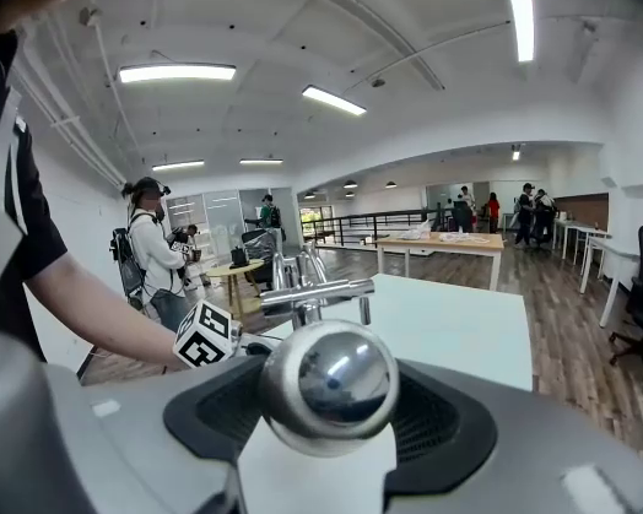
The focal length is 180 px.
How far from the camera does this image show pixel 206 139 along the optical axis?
4.057 metres

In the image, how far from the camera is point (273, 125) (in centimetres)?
422.2

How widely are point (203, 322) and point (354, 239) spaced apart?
539.2cm

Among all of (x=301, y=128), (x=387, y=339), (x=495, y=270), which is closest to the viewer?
(x=387, y=339)

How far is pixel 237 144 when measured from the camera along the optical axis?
189.13 inches

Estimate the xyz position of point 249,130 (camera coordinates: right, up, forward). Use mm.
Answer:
(-1897, 3334, 4231)

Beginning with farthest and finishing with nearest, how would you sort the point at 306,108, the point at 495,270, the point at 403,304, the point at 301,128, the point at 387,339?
the point at 301,128 → the point at 306,108 → the point at 495,270 → the point at 403,304 → the point at 387,339

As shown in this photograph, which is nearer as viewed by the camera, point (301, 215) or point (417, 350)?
point (417, 350)

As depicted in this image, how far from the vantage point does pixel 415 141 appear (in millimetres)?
3217

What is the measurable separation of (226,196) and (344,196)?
357.3cm

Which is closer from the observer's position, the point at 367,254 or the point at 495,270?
the point at 495,270

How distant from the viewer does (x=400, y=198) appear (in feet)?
18.390

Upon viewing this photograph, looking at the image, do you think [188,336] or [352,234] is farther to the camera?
[352,234]

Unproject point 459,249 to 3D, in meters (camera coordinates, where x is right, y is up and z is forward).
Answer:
(1.138, 0.075, 1.307)

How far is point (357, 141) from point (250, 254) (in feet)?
12.593

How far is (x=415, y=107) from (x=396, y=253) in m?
3.348

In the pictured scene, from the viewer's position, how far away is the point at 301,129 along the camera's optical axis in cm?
462.9

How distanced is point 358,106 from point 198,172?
464.8cm

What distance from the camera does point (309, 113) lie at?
3.887 metres

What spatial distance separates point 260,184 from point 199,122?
256.0 centimetres

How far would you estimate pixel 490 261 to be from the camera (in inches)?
108.09

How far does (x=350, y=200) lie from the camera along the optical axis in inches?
218.49

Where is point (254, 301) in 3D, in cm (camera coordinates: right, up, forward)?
(-80.7, -52.4, 211.5)
